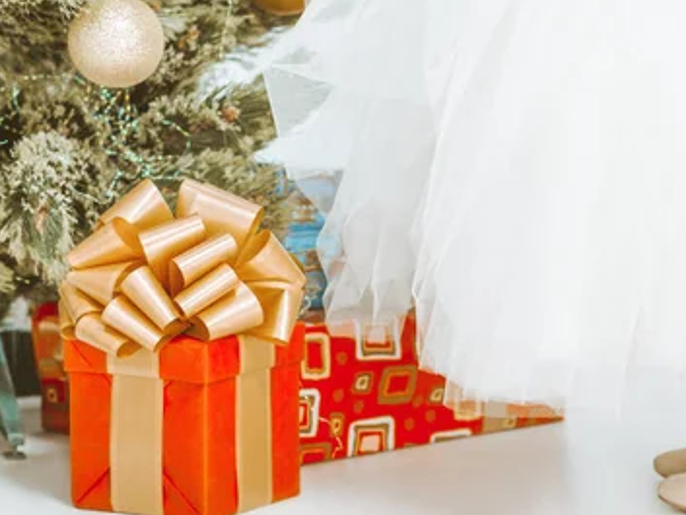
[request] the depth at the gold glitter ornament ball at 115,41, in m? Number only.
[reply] 1.736
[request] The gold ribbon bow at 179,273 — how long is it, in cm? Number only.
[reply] 19.2
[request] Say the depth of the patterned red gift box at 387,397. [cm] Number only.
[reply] 176.9
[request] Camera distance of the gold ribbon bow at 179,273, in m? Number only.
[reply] 1.554
